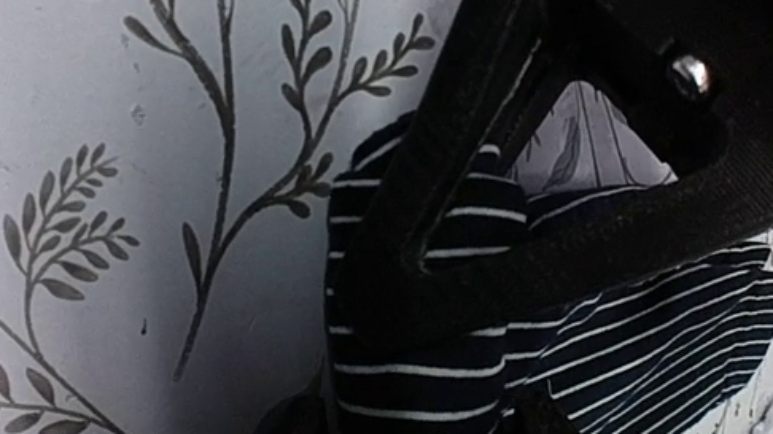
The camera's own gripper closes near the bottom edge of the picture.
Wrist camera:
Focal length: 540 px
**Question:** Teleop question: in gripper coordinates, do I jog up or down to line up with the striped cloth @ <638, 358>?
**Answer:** down

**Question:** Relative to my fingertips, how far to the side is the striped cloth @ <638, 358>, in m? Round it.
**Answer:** right: 0.07 m

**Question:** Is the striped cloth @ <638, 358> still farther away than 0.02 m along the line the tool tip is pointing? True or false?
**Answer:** true

